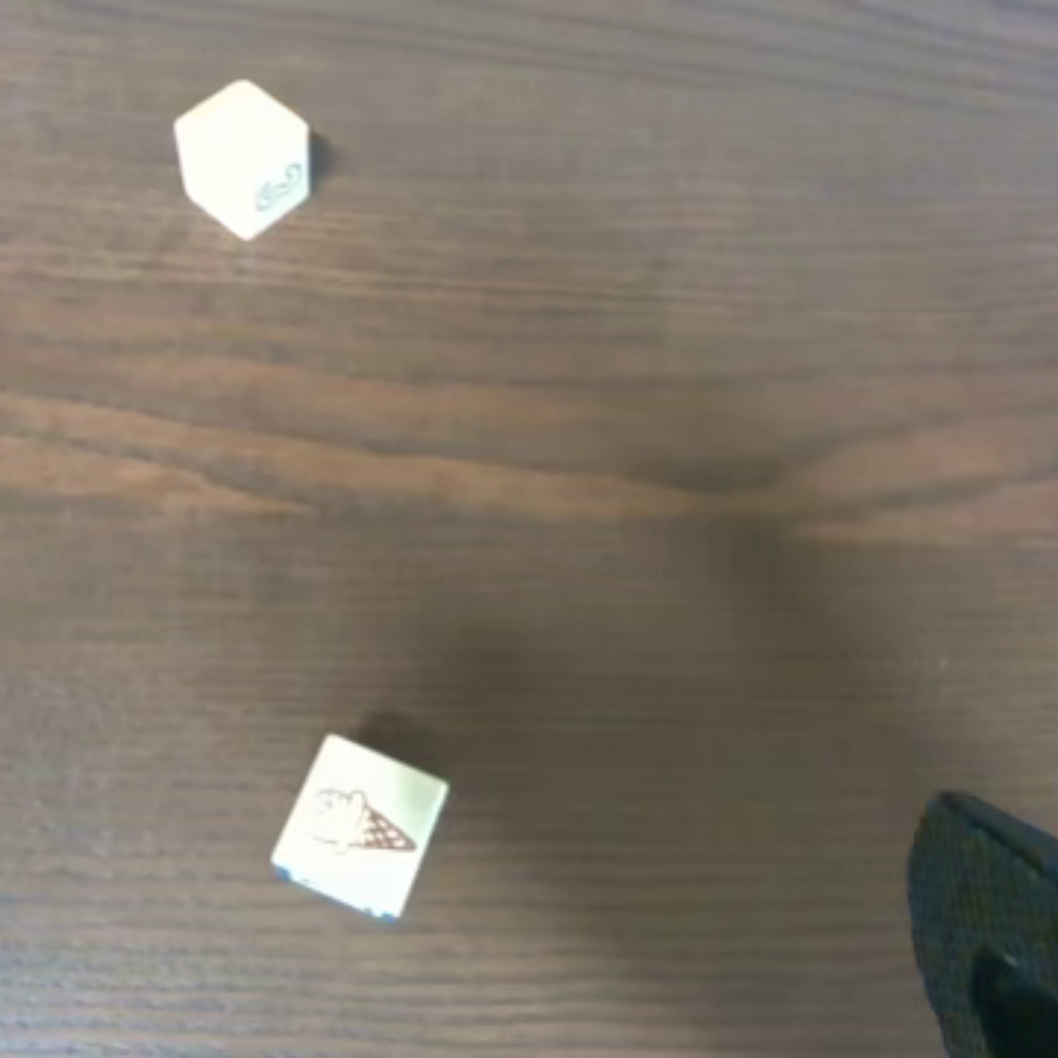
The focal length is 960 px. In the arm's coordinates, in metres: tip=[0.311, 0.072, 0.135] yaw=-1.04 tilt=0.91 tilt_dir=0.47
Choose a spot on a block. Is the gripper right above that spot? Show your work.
Block: pixel (365, 812)
Spot straight below the gripper: (382, 958)
Offset right in the picture: about -0.005 m
Offset up in the picture: about 0.027 m
Picture right, in the arm's axes = (cos(yaw), sin(yaw)) = (cos(-1.04), sin(-1.04)) = (0.506, -0.862)
Picture up, in the arm's axes = (-sin(yaw), cos(yaw)) = (0.862, 0.506)
Move = offset right * picture right + offset up * picture up = -0.005 * (0.506, -0.862) + 0.027 * (0.862, 0.506) = (0.021, 0.018) m
Goal = tip + move = (0.311, 0.072) + (0.021, 0.018) = (0.332, 0.090) m
Length of the move = sqrt(0.021^2 + 0.018^2) = 0.028 m
Lined up (within 0.02 m)? 0.028 >= 0.02, so no
